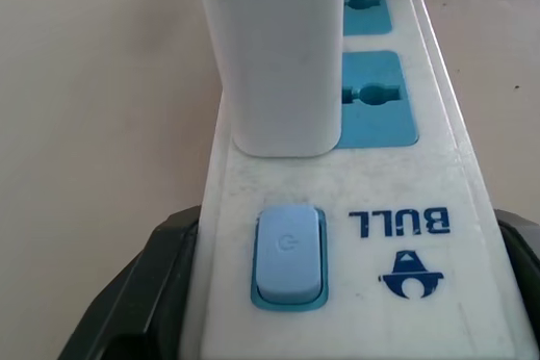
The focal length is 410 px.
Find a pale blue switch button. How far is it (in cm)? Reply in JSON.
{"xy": [289, 270], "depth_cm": 7.0}
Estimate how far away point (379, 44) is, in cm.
10.7
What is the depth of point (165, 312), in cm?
6.3
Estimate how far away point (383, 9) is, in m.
0.115
